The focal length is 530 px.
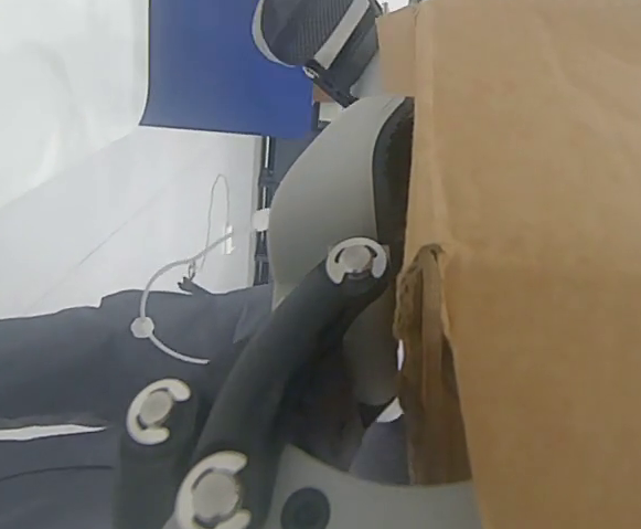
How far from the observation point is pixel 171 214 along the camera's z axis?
2.892 metres

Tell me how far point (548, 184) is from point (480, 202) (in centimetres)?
1.1

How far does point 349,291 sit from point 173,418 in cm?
2.9

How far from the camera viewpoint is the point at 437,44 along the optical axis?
98 mm

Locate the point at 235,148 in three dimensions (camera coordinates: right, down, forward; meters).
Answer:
(-0.625, -0.841, 3.953)

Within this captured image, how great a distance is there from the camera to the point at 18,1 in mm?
360

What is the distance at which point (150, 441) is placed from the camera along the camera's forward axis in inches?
3.16

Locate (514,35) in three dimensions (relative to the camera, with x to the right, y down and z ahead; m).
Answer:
(0.039, -0.046, 0.097)

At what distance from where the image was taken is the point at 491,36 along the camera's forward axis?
0.097m

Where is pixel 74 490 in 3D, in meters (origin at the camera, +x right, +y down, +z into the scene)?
(-0.311, 0.285, 0.803)

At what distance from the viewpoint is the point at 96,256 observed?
7.021 feet

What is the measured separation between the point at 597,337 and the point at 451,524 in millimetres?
26

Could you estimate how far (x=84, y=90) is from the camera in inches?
18.51

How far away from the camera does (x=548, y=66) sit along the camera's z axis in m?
0.089

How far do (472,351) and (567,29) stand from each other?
0.253 ft

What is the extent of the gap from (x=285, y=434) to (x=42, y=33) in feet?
1.383

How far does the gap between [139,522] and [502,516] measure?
4.4cm

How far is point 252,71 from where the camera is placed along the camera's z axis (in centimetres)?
65.1
